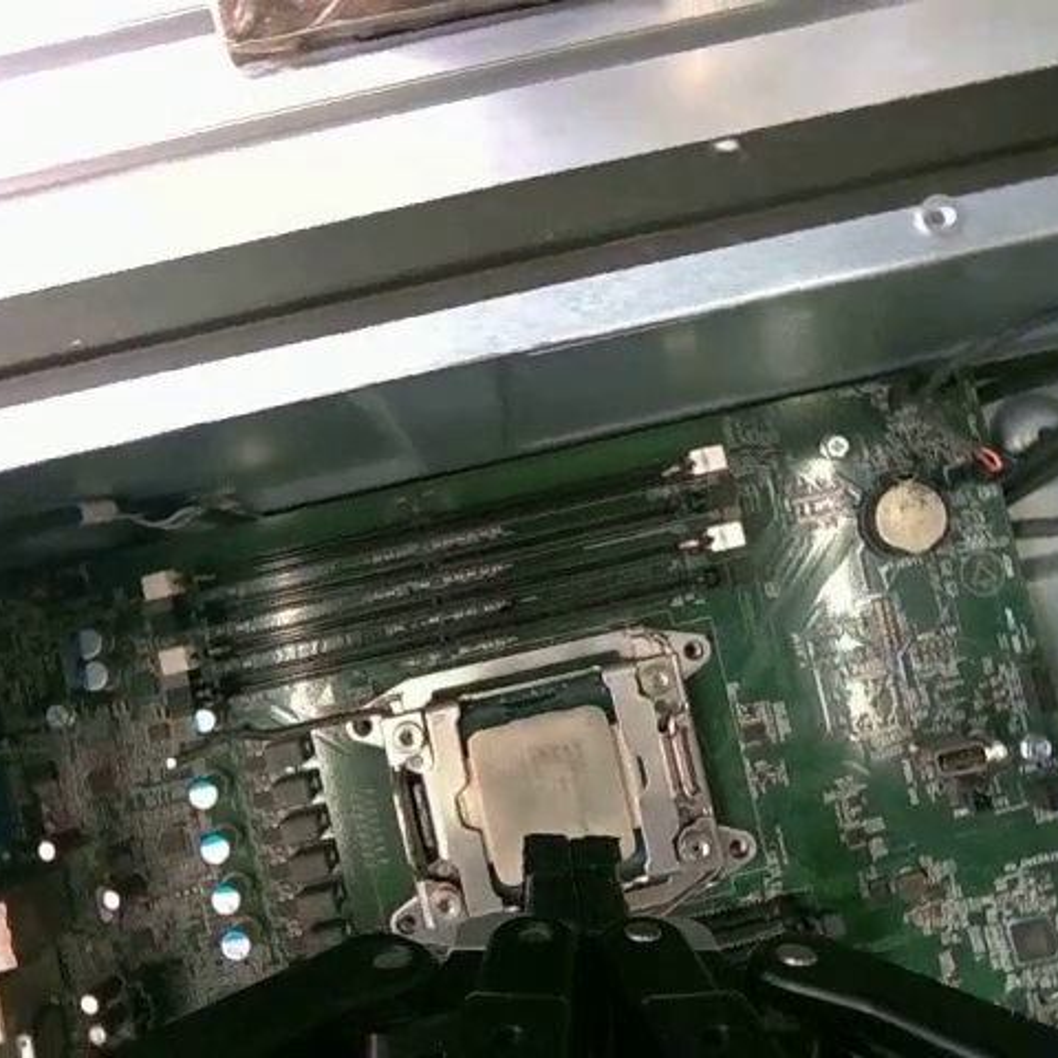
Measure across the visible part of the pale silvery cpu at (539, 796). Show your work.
Actual span ≈ 4.9 cm
Opposite edges: (462, 815), (637, 773)
Span in pixels = √((637 − 462)² + (815 − 773)²) = 180 px
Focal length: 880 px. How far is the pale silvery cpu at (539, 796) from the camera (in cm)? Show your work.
Depth = focal length × actual span ÷ span in pixels = 880 × 4.9 ÷ 180 = 24.0 cm
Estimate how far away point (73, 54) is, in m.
0.274
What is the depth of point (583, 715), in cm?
23.4
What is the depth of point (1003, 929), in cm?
24.1
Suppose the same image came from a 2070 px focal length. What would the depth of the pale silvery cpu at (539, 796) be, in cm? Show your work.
Depth = focal length × actual span ÷ span in pixels = 2070 × 4.9 ÷ 180 = 56.4 cm
